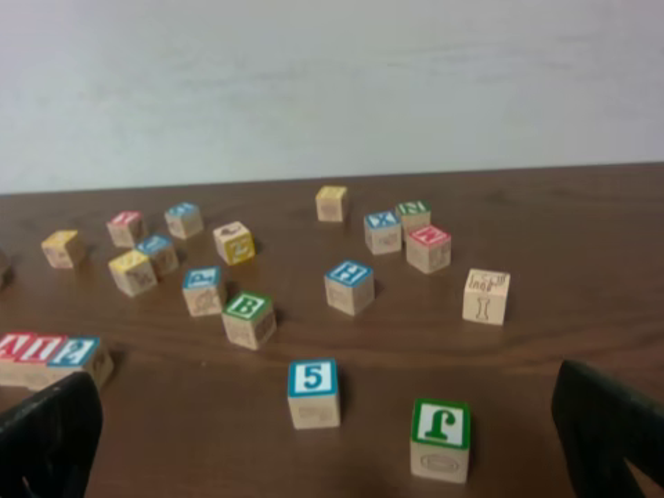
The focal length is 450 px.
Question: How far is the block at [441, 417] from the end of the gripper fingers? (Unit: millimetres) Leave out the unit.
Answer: 174

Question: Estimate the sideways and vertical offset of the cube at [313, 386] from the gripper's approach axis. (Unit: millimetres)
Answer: left: 3 / down: 120

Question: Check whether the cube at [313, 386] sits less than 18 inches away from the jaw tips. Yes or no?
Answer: yes

